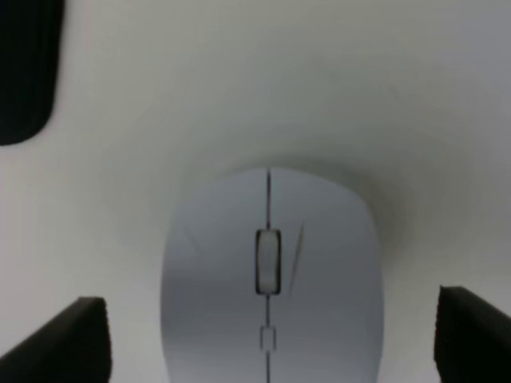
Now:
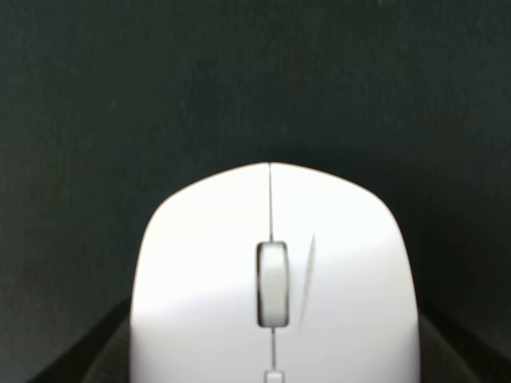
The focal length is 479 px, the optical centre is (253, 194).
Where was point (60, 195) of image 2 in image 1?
out of view
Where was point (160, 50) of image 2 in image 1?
out of view
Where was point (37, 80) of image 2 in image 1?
out of view
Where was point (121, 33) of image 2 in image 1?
out of view
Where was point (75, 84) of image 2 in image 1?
out of view
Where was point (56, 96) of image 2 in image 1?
out of view
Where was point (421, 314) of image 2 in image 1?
on the gripper
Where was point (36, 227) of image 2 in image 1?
out of view
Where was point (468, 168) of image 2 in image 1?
out of view
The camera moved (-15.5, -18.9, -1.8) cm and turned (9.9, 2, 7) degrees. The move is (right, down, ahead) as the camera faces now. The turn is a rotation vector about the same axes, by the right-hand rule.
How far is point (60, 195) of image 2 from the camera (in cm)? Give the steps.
Same point in image 1: out of view, so can't triangulate
Depth ≈ 11.4 cm
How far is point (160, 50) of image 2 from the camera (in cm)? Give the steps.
Same point in image 1: out of view, so can't triangulate
Depth ≈ 10.8 cm
